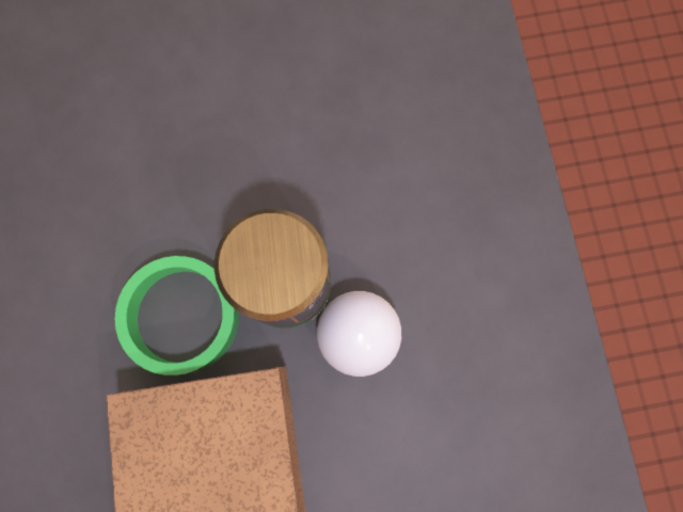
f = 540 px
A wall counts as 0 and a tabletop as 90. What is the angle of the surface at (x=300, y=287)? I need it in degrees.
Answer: 90
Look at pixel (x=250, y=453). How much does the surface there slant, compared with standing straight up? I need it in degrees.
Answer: 90
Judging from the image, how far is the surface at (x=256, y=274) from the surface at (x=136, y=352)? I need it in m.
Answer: 0.14
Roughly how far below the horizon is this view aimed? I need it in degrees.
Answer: 80
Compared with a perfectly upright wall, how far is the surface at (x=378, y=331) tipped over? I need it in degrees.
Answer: 66
